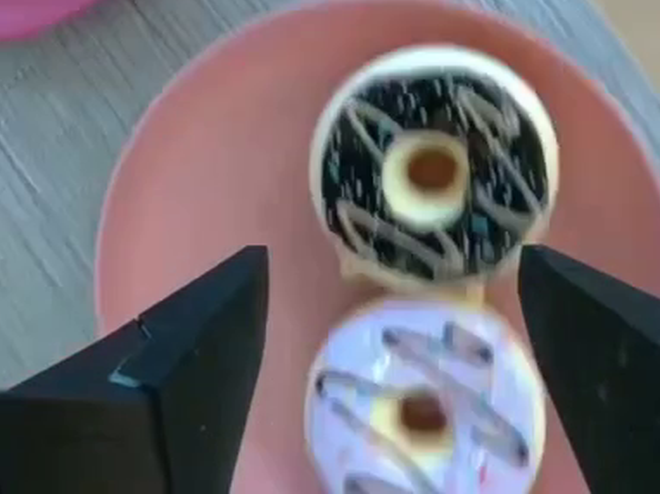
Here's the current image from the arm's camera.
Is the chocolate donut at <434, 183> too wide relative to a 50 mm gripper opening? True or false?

True

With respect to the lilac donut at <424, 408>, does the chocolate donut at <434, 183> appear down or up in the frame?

Up

